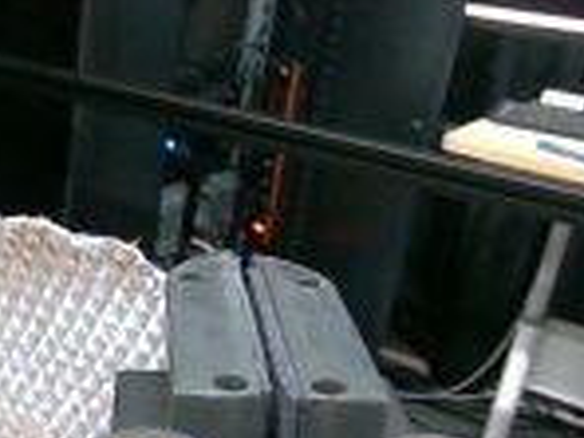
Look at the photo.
Prompt: What is the distance between the camera and the surface at (x=412, y=53) (metres)? Number only.
Response: 1.62

Prompt: depth of the dark bar at (x=443, y=159)
Give it in metres. Number only. Don't guess: give absent if it isn't shown.
Response: 1.05

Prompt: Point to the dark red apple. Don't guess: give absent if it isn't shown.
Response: absent

